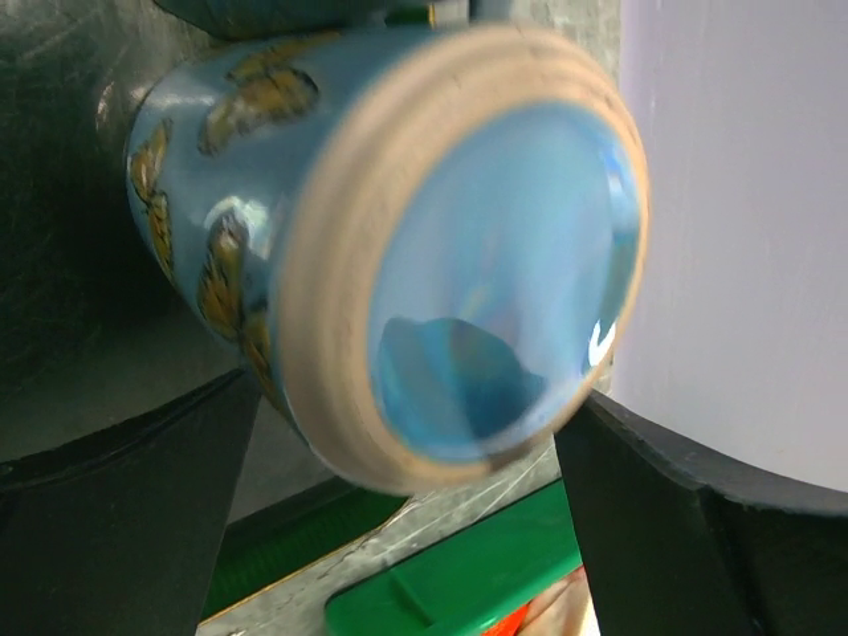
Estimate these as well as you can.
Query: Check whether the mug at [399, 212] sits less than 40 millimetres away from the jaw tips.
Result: No
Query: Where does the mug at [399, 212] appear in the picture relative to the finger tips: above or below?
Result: Above
